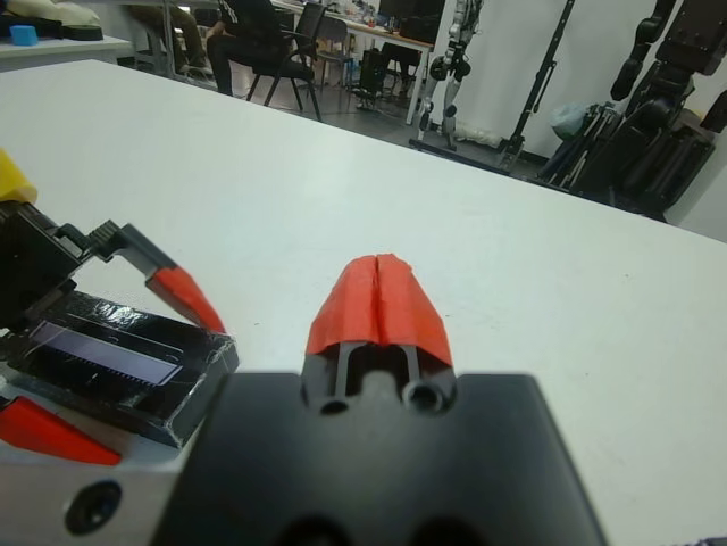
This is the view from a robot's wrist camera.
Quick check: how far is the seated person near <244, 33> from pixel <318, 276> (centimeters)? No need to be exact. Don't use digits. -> three hundred sixteen centimetres
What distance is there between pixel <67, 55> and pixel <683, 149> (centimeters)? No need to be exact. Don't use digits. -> three hundred twenty-nine centimetres
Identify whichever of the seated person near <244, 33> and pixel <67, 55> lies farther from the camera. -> the seated person near <244, 33>
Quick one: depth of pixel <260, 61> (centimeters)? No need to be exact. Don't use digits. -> two hundred sixty-eight centimetres
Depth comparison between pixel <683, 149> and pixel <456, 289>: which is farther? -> pixel <683, 149>
